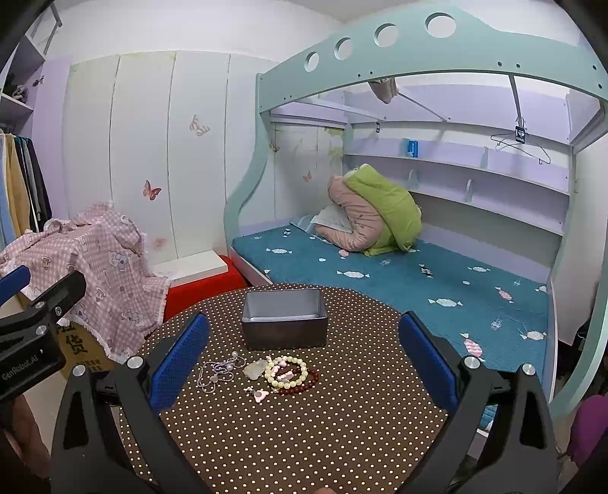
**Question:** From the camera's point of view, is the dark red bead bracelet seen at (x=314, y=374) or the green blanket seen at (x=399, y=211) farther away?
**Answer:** the green blanket

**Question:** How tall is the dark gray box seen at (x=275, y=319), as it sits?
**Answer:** 6.8 cm

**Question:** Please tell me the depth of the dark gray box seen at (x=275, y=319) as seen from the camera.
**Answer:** 46.3 cm

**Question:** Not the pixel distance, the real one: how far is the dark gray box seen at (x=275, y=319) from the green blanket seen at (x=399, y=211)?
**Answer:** 118.9 cm

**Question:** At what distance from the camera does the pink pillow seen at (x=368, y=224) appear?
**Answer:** 139.2 cm

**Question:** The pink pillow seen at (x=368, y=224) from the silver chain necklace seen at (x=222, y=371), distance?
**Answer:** 123.2 cm

